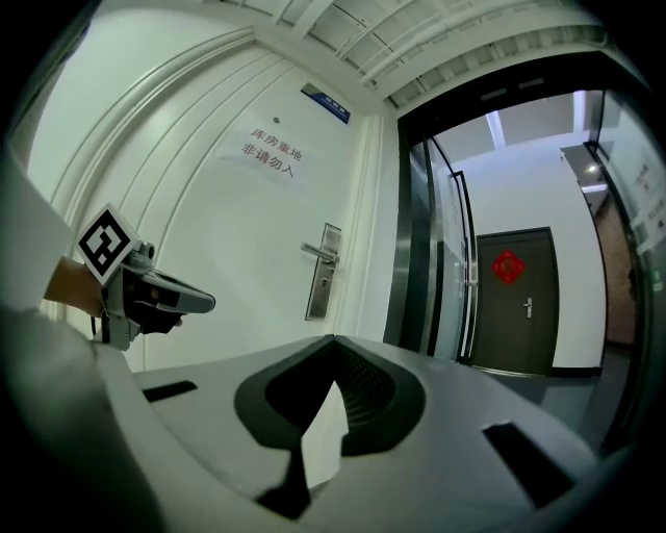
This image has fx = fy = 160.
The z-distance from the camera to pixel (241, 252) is 37.3 centimeters.
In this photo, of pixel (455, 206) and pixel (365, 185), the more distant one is pixel (455, 206).
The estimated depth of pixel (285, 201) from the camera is 45.5 centimeters.
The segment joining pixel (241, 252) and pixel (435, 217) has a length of 78.5 centimeters.
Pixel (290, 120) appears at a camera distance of 46.5 centimeters.
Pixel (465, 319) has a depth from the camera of 94.2 centimeters.
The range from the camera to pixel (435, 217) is 64.9 centimeters.
